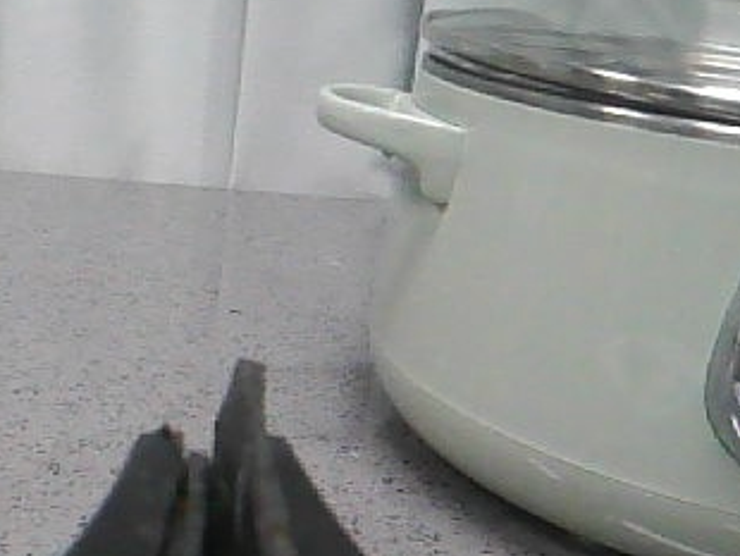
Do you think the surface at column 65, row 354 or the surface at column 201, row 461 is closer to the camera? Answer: the surface at column 201, row 461
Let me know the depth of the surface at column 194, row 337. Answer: 19.7 inches
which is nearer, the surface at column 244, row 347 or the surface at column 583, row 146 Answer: the surface at column 583, row 146
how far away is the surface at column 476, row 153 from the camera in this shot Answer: 13.9 inches
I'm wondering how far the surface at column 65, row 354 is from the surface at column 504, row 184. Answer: 8.1 inches
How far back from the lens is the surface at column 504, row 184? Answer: 13.6 inches
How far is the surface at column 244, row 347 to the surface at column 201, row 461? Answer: 14.5 inches
